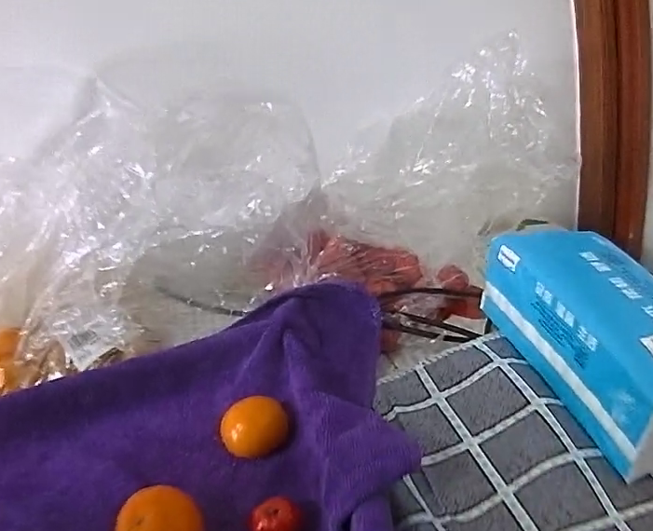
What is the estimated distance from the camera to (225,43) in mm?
443

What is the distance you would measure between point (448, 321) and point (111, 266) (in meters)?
0.23

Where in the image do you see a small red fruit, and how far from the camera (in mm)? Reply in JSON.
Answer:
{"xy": [275, 521], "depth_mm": 233}

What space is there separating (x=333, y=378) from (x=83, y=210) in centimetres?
19.9

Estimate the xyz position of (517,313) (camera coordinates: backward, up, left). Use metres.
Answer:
(-0.323, -0.024, -0.112)

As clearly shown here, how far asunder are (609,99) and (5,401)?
1.881 ft

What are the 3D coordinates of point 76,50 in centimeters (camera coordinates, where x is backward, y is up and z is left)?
(-41.4, 18.5, 19.3)

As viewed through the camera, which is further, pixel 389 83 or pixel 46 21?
pixel 389 83

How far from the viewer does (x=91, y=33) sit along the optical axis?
0.41 m

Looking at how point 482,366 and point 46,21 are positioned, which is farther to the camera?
point 46,21

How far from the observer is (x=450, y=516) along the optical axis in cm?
24.5

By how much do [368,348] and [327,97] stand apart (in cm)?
23.5

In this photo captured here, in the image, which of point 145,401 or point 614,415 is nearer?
point 614,415

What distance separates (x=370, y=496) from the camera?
220 millimetres

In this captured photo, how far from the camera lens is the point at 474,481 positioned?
0.858 ft

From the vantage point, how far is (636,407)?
0.23m

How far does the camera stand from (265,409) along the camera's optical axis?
0.951ft

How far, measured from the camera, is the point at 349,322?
1.175 ft
